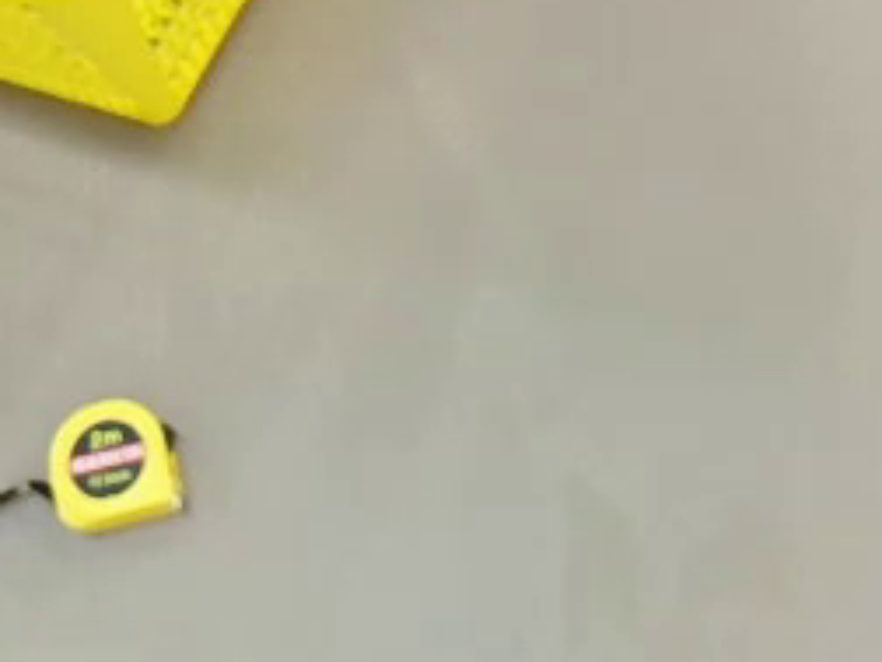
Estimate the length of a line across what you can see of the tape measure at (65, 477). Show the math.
Physical span: about 4.9 cm
Edge pixels: (62, 424), (69, 526)
Span in pixels = sqrt((69 - 62)^2 + (526 - 424)^2) = 102 px
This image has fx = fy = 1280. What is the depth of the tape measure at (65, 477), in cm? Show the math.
Distance from the camera = focal length * physical span / span in pixels = 1280 * 4.9 / 102 = 61.5 cm
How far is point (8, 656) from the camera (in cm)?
60.1
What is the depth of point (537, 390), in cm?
57.1
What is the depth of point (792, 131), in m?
0.571
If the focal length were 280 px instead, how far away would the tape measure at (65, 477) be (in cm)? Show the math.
Distance from the camera = focal length * physical span / span in pixels = 280 * 4.9 / 102 = 13.5 cm
